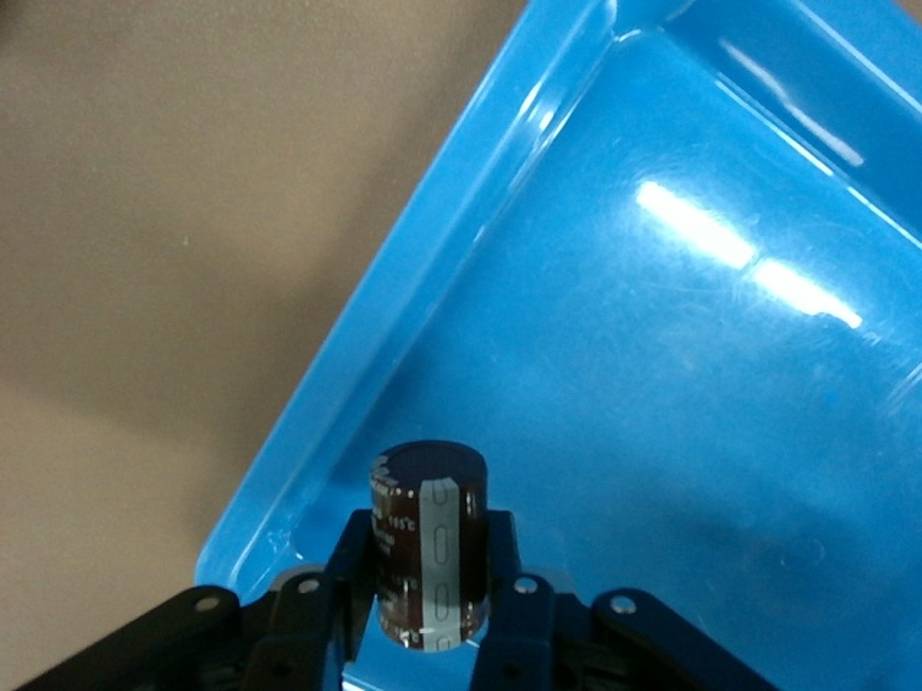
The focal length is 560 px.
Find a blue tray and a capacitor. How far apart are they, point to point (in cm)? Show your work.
Blue tray: at (641, 287), depth ≈ 17.6 cm
Capacitor: at (427, 482), depth ≈ 13.1 cm
Gap across the image ≈ 8.3 cm
Depth gap = 17.6 − 13.1 = 4.5 cm
Total distance = √(gap across the image² + depth gap²) = √(8.3² + 4.5²) = 9.4 cm
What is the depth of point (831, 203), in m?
0.17
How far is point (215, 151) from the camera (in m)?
0.17
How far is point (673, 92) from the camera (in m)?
0.16
